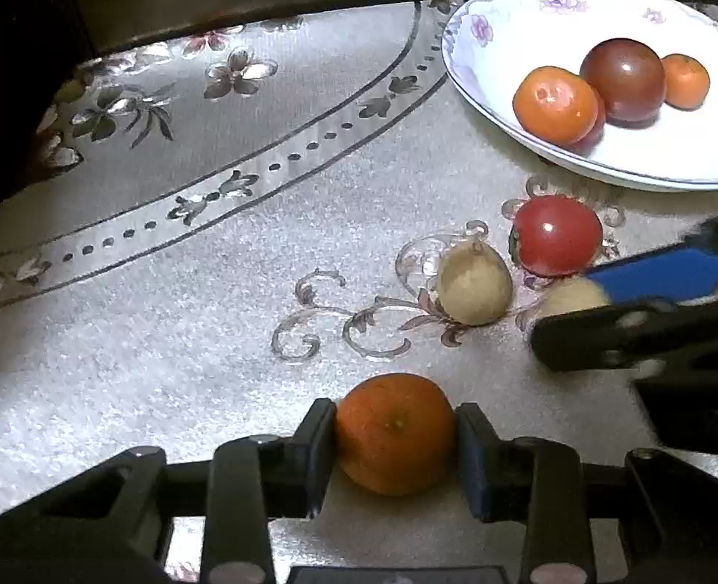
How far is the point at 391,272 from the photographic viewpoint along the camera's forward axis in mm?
201

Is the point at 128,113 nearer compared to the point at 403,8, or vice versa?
the point at 128,113

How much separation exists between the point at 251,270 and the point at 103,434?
0.270 feet

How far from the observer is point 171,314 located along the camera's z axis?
0.196 meters

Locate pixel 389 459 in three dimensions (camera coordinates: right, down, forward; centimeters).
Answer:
(0.7, 4.2, 13.3)

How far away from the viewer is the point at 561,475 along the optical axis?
0.288 feet

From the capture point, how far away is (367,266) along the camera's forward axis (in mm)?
203

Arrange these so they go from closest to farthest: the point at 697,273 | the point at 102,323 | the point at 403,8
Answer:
the point at 697,273 → the point at 102,323 → the point at 403,8

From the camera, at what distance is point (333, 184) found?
0.753 feet

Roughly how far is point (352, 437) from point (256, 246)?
0.102 meters

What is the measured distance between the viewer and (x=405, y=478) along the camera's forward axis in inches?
5.29

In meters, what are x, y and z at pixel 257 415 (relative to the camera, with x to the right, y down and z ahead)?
(-0.033, 0.039, 0.171)

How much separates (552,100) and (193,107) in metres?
0.185

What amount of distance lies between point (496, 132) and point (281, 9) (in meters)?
0.166

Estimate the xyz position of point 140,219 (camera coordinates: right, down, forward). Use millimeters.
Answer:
(-96, -32, 227)

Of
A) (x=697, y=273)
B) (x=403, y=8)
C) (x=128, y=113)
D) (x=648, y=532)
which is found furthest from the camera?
(x=403, y=8)

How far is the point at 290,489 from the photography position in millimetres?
104

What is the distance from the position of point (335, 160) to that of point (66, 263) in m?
0.128

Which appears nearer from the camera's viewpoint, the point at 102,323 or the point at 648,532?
the point at 648,532

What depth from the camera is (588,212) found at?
0.602 ft

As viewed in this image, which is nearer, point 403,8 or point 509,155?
point 509,155

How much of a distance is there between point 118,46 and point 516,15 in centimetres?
24.7

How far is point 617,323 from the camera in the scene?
122 millimetres
